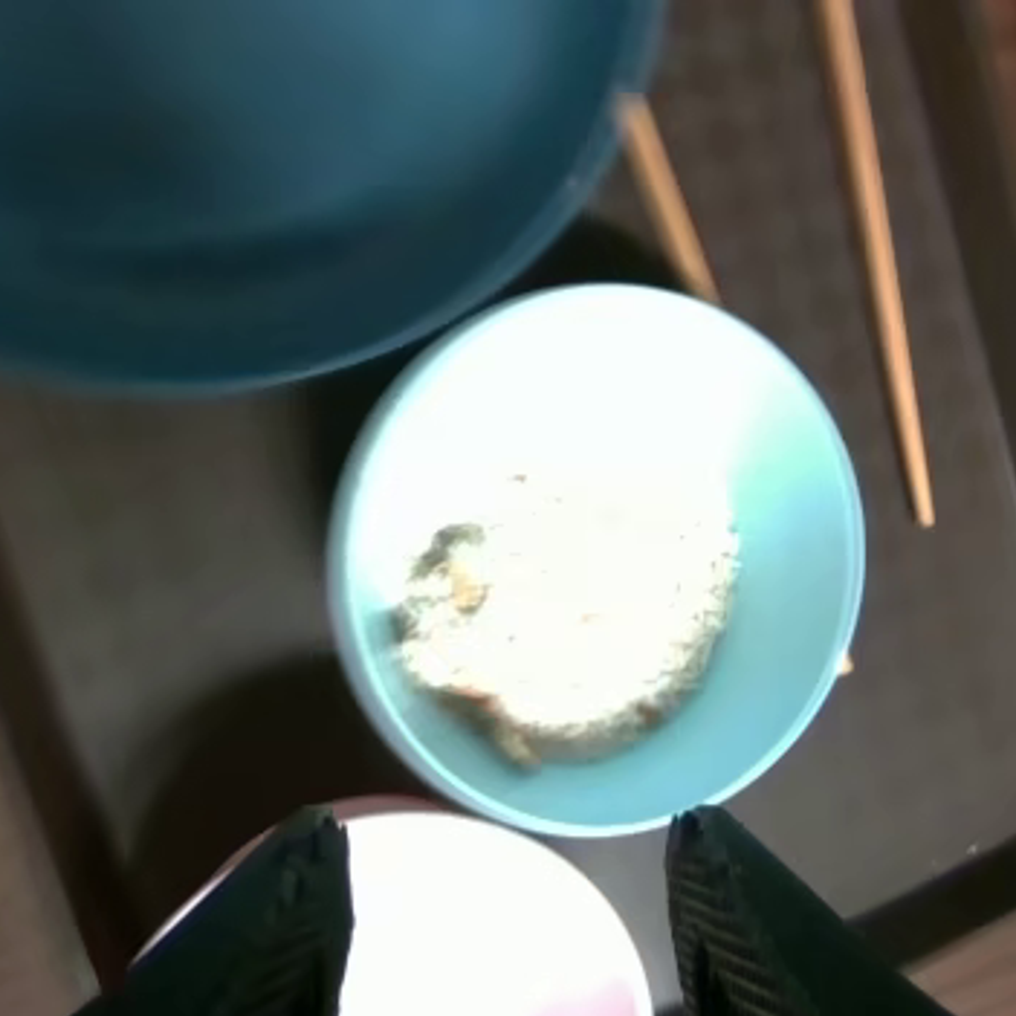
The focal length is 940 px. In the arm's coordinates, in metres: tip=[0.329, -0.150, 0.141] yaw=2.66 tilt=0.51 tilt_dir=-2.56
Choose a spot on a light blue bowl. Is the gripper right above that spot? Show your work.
Light blue bowl: at (594, 548)
Going straight down, the gripper lands at: (363, 680)
Offset right in the picture ≈ 0.062 m
Offset up in the picture ≈ 0.027 m
Picture right, in the arm's axes = (cos(yaw), sin(yaw)) = (cos(2.66), sin(2.66)) = (-0.886, 0.463)
Picture up, in the arm's axes = (-sin(yaw), cos(yaw)) = (-0.463, -0.886)
Move = offset right * picture right + offset up * picture up = 0.062 * (-0.886, 0.463) + 0.027 * (-0.463, -0.886) = (-0.067, 0.005) m
Target = tip + move = (0.329, -0.150) + (-0.067, 0.005) = (0.262, -0.145) m
Length of the move = sqrt((-0.067)^2 + 0.005^2) = 0.067 m
Lined up (within 0.02 m)? 0.067 >= 0.02, so no
